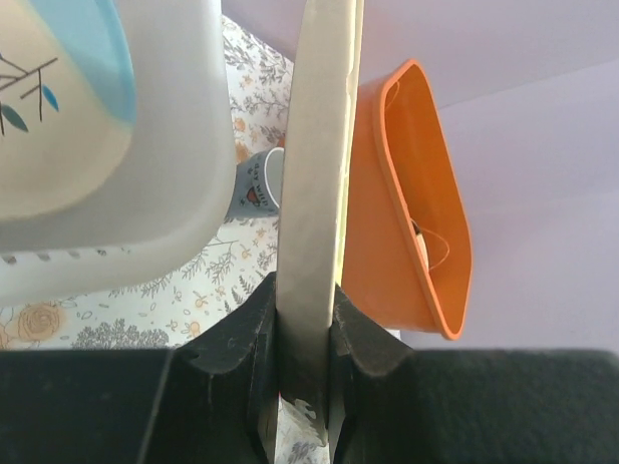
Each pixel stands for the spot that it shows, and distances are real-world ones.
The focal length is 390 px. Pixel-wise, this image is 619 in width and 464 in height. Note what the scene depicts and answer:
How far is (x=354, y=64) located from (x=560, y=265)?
77.3 cm

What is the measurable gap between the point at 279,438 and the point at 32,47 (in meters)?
0.45

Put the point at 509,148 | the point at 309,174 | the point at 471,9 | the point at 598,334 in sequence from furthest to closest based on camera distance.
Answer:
the point at 509,148 → the point at 598,334 → the point at 471,9 → the point at 309,174

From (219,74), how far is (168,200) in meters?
0.09

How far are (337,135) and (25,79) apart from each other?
0.17 metres

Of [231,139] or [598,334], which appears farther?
[598,334]

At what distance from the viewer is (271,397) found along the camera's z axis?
0.09 metres

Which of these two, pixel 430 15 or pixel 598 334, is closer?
pixel 430 15

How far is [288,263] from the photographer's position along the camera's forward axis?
0.328ft

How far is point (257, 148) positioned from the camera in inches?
19.94

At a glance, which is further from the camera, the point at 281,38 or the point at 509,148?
the point at 509,148

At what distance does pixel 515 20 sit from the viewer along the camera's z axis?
583mm

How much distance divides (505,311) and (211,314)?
0.60 meters

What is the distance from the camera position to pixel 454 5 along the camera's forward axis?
53.8 cm

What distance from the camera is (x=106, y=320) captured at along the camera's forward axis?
31.6 cm

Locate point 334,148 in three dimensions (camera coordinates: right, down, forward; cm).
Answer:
(0.6, -2.0, 9.5)

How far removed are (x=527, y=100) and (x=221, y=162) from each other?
0.74m

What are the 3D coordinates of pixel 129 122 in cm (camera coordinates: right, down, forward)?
(-11.1, -6.7, 24.0)

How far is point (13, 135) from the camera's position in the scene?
172mm

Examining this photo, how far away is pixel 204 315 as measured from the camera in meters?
0.40

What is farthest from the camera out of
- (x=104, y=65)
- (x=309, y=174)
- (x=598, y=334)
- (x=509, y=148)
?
(x=509, y=148)

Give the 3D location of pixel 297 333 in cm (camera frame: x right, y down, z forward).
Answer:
(-0.3, 2.7, 10.4)

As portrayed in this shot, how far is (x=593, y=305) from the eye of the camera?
27.03 inches
